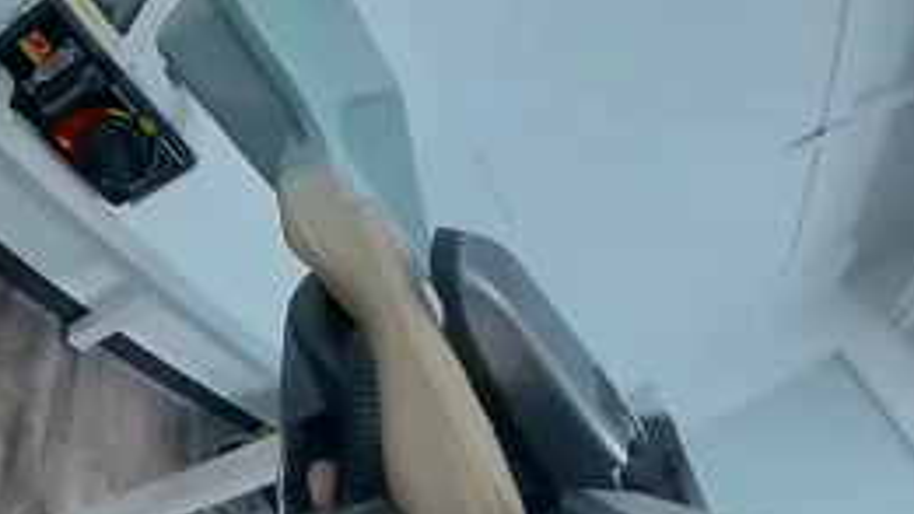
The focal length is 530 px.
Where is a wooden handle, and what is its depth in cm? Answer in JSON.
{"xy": [453, 494], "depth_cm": 8.4}
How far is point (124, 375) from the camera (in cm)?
123.7
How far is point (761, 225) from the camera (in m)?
1.855
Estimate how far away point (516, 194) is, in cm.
132.3
